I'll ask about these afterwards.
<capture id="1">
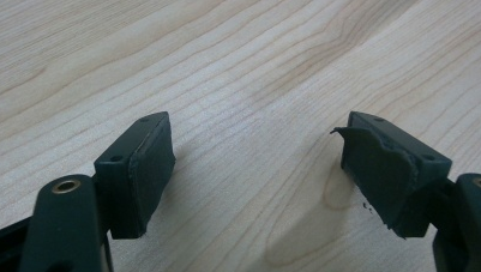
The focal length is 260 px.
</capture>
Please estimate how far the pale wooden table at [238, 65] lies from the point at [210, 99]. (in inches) 0.9
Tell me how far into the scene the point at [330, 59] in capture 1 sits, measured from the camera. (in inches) 5.2
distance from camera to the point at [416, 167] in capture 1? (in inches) 2.5
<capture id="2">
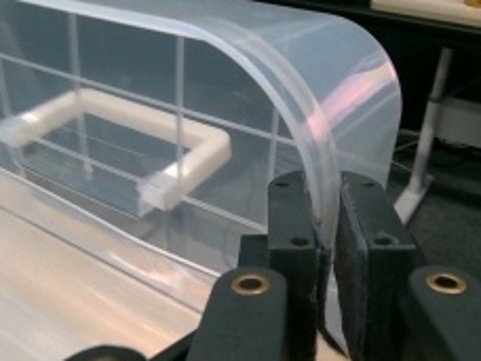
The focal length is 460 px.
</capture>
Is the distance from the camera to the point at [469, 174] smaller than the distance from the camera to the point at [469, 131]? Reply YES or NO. NO
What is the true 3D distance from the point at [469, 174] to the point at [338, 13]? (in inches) 42.0
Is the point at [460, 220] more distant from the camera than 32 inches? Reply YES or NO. YES
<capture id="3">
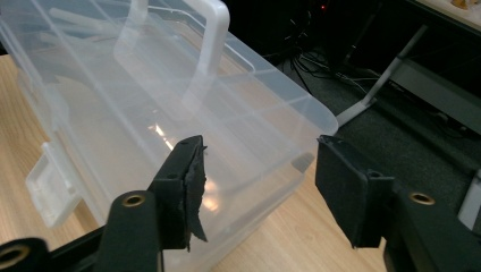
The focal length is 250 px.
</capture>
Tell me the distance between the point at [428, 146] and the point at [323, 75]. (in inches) 31.2
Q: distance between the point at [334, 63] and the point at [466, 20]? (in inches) 36.3
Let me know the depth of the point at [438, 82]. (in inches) 50.3
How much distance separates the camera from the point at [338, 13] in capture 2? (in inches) 36.4
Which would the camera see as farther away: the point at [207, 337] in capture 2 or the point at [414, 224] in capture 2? point at [414, 224] in capture 2
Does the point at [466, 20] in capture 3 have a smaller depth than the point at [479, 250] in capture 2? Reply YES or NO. YES
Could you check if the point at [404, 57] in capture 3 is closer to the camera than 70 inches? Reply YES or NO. YES
